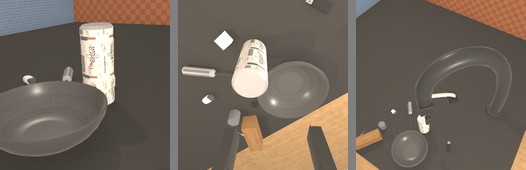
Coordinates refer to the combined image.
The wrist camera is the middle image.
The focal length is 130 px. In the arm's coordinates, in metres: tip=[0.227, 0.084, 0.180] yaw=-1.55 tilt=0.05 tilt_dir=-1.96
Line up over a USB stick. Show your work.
USB stick: at (320, 5)
Where the gripper would land: (266, 46)
Error right in the image ≈ 0.101 m
Error up in the image ≈ 0.076 m
Image right, in the arm's axes = (cos(yaw), sin(yaw)) = (cos(-1.55), sin(-1.55)) = (0.021, -1.000)
Image up, in the arm's axes = (-sin(yaw), cos(yaw)) = (1.000, 0.021)
Move = error right × image right + error up × image up = 0.101 × (0.021, -1.000) + 0.076 × (1.000, 0.021) = (0.078, -0.099) m
Goal = tip + move = (0.227, 0.084) + (0.078, -0.099) = (0.305, -0.015) m
Length of the move = √(0.078² + (-0.099)²) = 0.126 m
Lined up to begin with (within 0.02 m)? 0.126 ≥ 0.02, so no
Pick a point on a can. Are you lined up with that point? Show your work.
Can: at (251, 70)
Where the gripper would land: (266, 46)
Error right in the image ≈ -0.023 m
Error up in the image ≈ 0.015 m (measured in the arm's xy plane; from this camera angle, the point appears below the landing spot)
Image right, in the arm's axes = (cos(yaw), sin(yaw)) = (cos(-1.55), sin(-1.55)) = (0.021, -1.000)
Image up, in the arm's axes = (-sin(yaw), cos(yaw)) = (1.000, 0.021)
Move = error right × image right + error up × image up = -0.023 × (0.021, -1.000) + 0.015 × (1.000, 0.021) = (0.015, 0.023) m
Goal = tip + move = (0.227, 0.084) + (0.015, 0.023) = (0.242, 0.107) m
Length of the move = √(0.015² + 0.023²) = 0.027 m
Lined up (within 0.02 m)? 0.027 ≥ 0.02, so no
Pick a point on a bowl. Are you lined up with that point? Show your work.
Bowl: at (294, 90)
Where the gripper would land: (266, 46)
Error right in the image ≈ 0.071 m
Error up in the image ≈ -0.125 m
Image right, in the arm's axes = (cos(yaw), sin(yaw)) = (cos(-1.55), sin(-1.55)) = (0.021, -1.000)
Image up, in the arm's axes = (-sin(yaw), cos(yaw)) = (1.000, 0.021)
Move = error right × image right + error up × image up = 0.071 × (0.021, -1.000) + (-0.125) × (1.000, 0.021) = (-0.124, -0.074) m
Goal = tip + move = (0.227, 0.084) + (-0.124, -0.074) = (0.103, 0.010) m
Length of the move = √((-0.124)² + (-0.074)²) = 0.144 m
Lined up (within 0.02 m)? 0.144 ≥ 0.02, so no
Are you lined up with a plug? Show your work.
Plug: at (208, 99)
Where the gripper would land: (266, 46)
Error right in the image ≈ -0.161 m
Error up in the image ≈ -0.134 m
Image right, in the arm's axes = (cos(yaw), sin(yaw)) = (cos(-1.55), sin(-1.55)) = (0.021, -1.000)
Image up, in the arm's axes = (-sin(yaw), cos(yaw)) = (1.000, 0.021)
Move = error right × image right + error up × image up = -0.161 × (0.021, -1.000) + (-0.134) × (1.000, 0.021) = (-0.137, 0.158) m
Goal = tip + move = (0.227, 0.084) + (-0.137, 0.158) = (0.090, 0.242) m
Length of the move = √((-0.137)² + 0.158²) = 0.209 m
Lined up (within 0.02 m)? 0.209 ≥ 0.02, so no
